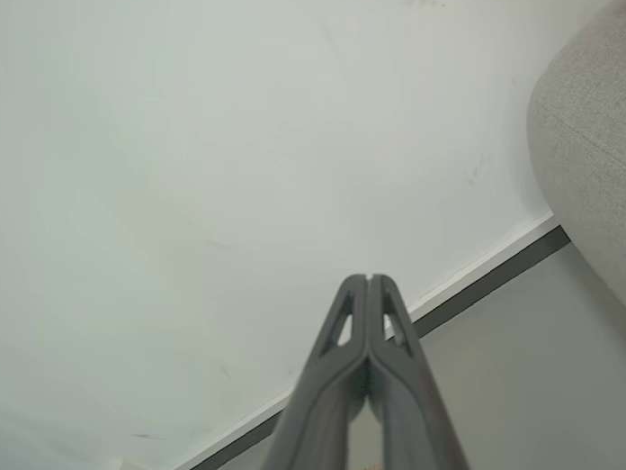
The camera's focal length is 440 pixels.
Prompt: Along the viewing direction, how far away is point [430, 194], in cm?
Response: approximately 62.9 centimetres

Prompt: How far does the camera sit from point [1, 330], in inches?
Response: approximately 30.8 inches

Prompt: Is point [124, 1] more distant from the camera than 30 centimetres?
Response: yep

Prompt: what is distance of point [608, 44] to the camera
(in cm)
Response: approximately 32.3 centimetres

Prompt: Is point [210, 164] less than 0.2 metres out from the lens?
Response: nope

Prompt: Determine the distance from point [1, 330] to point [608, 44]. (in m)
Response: approximately 0.933 metres

